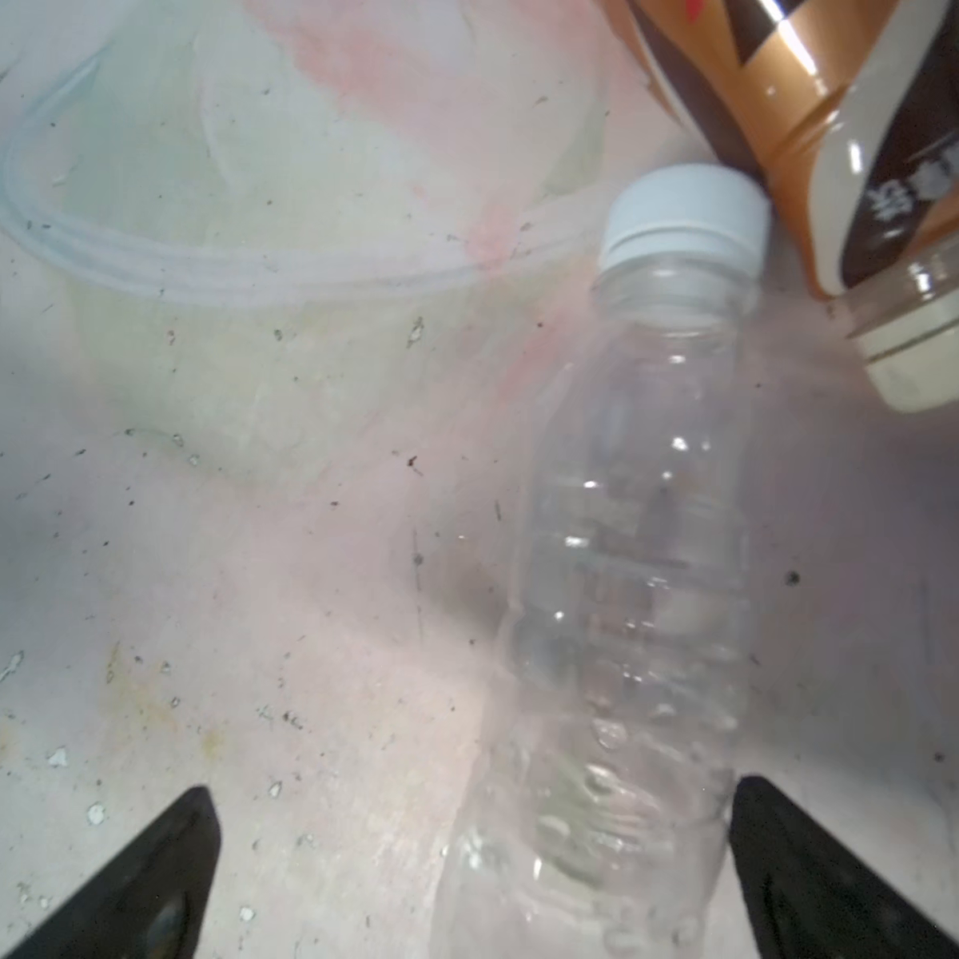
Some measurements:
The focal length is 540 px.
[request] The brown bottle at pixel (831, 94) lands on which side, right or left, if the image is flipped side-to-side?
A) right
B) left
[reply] B
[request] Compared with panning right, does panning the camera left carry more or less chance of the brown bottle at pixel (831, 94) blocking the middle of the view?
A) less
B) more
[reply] A
